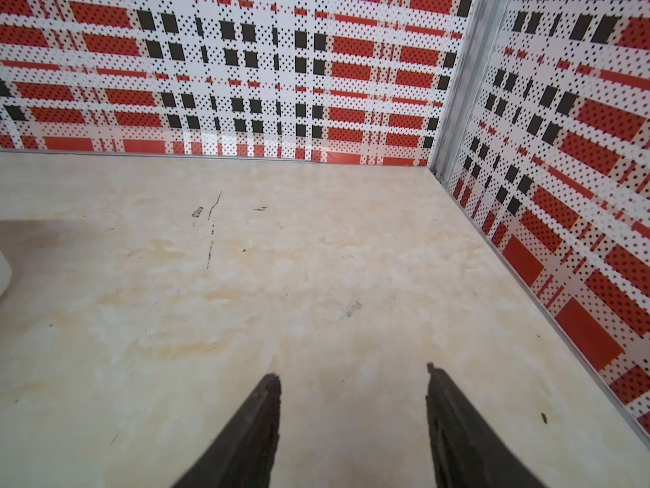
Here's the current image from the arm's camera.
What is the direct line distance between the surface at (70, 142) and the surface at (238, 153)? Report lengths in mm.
263 mm
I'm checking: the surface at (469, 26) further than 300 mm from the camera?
yes
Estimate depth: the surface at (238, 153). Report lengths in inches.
20.2 in
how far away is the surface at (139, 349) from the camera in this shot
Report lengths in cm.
23.3 cm
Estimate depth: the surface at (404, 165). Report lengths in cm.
53.9 cm
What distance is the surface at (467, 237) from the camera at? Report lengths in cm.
35.6 cm
